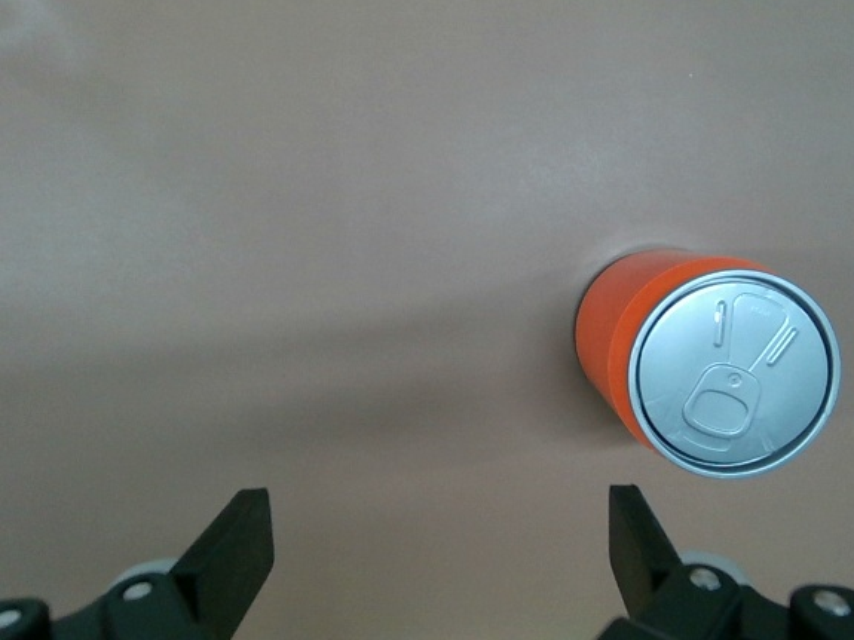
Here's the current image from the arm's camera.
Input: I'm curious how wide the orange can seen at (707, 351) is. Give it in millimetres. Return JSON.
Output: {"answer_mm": 165}
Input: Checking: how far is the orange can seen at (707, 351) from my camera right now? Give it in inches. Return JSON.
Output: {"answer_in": 17.4}
